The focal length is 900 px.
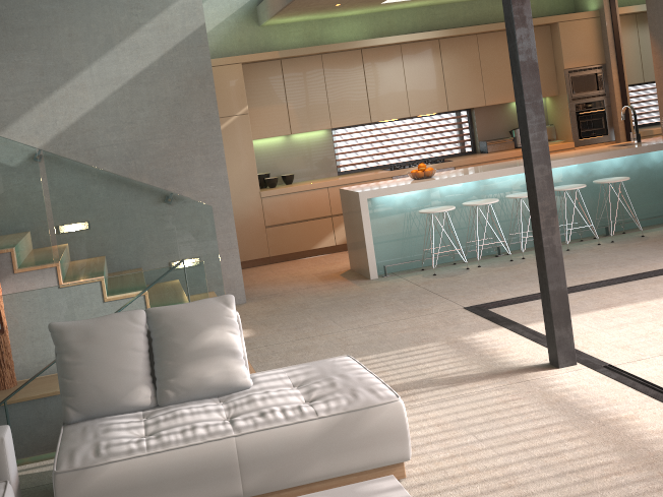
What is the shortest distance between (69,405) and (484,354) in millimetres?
2824

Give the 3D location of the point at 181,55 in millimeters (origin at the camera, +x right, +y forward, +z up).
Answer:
(-1446, 8492, 1858)

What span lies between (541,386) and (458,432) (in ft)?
2.55

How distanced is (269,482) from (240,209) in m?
6.97

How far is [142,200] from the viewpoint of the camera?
727cm

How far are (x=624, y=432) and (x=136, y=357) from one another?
243 centimetres

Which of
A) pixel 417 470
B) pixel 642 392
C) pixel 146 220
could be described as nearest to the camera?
pixel 417 470

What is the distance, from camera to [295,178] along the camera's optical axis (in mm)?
11603

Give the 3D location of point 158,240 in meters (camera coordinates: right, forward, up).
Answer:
(-1.42, 7.33, 0.07)

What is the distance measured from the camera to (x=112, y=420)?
14.7ft

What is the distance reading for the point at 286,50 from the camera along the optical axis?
10.8 meters

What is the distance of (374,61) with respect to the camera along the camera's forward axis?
11270mm

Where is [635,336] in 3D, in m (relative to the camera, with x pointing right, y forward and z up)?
(2.01, 6.11, -0.58)

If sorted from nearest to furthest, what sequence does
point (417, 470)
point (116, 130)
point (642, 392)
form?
point (417, 470), point (642, 392), point (116, 130)

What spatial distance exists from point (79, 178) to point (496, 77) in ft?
21.0

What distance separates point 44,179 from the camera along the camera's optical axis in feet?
27.3

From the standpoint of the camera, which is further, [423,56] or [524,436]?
[423,56]

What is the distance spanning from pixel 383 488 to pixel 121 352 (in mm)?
1606

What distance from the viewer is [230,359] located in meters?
4.65

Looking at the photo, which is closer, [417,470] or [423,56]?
[417,470]

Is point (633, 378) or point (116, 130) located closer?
point (633, 378)

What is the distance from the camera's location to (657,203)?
1006 cm

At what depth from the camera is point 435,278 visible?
8797mm
